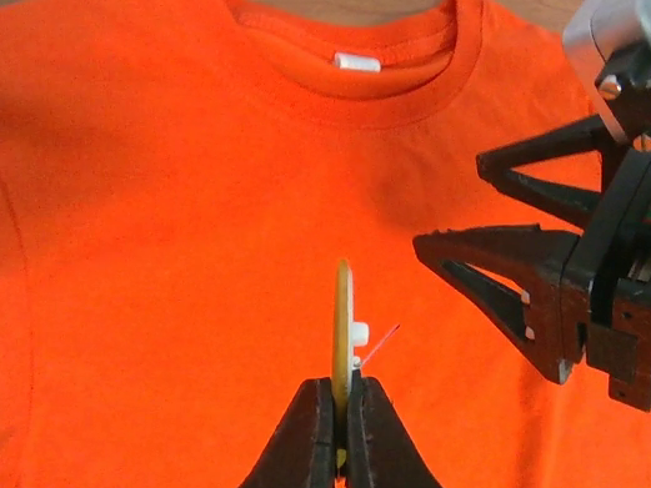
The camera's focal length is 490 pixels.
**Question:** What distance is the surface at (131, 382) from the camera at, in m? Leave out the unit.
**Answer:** 0.191

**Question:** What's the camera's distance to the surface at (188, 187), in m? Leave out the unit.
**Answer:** 0.220

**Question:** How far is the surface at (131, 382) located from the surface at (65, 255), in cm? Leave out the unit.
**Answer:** 5.6

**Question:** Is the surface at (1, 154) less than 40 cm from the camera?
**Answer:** Yes

